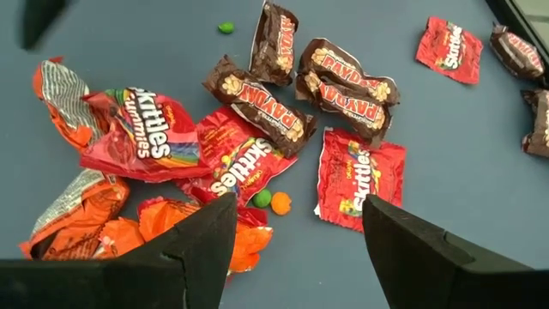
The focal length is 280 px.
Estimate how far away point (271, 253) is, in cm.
18.8
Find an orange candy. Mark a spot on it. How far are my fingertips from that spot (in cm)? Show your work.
Where the fingertips would meet: pixel (303, 203), depth: about 10.9 cm
Orange candy: pixel (280, 202), depth: about 20.1 cm
Ahead = object depth - fingertip depth = 20.1 - 10.9 = 9.2 cm
Right of the fingertips: about -0.7 cm
Down from the fingertips: about 1.5 cm
Distance = sqrt(ahead^2 + right^2 + down^2) = sqrt(9.2^2 + (-0.7)^2 + 1.5^2) = 9.3 cm
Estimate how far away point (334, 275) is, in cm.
19.0
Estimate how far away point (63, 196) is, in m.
0.161
